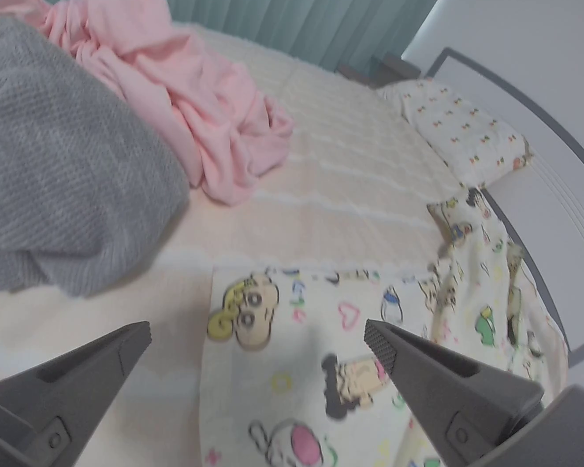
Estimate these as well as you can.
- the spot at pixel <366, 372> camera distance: 14 centimeters
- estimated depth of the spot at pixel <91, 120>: 7 centimeters
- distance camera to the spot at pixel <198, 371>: 10 centimeters
